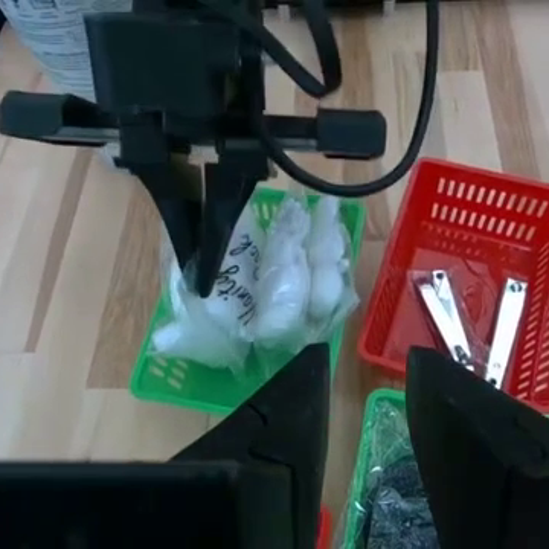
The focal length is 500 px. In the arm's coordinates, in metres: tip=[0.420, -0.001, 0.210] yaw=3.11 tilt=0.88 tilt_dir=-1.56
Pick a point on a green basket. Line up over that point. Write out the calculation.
Green basket: pixel (179, 382)
Spot straight below the gripper: (356, 472)
Offset right in the image ≈ -0.111 m
Offset up in the image ≈ 0.061 m
Image right, in the arm's axes = (cos(yaw), sin(yaw)) = (cos(3.11), sin(3.11)) = (-1.000, 0.032)
Image up, in the arm's axes = (-sin(yaw), cos(yaw)) = (-0.032, -1.000)
Move = offset right * image right + offset up * image up = -0.111 * (-1.000, 0.032) + 0.061 * (-0.032, -1.000) = (0.109, -0.065) m
Goal = tip + move = (0.420, -0.001) + (0.109, -0.065) = (0.529, -0.066) m
Distance to move = sqrt(0.109^2 + (-0.065)^2) = 0.127 m
Already lined up (within 0.02 m)? 0.127 >= 0.02, so no
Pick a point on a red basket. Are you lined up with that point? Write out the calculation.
Red basket: pixel (488, 226)
Spot straight below the gripper: (356, 472)
Offset right in the image ≈ 0.104 m
Offset up in the image ≈ 0.177 m
Image right, in the arm's axes = (cos(yaw), sin(yaw)) = (cos(3.11), sin(3.11)) = (-1.000, 0.032)
Image up, in the arm's axes = (-sin(yaw), cos(yaw)) = (-0.032, -1.000)
Move = offset right * image right + offset up * image up = 0.104 * (-1.000, 0.032) + 0.177 * (-0.032, -1.000) = (-0.110, -0.174) m
Goal = tip + move = (0.420, -0.001) + (-0.110, -0.174) = (0.310, -0.175) m
Distance to move = sqrt((-0.110)^2 + (-0.174)^2) = 0.206 m
Lined up (within 0.02 m)? 0.206 >= 0.02, so no
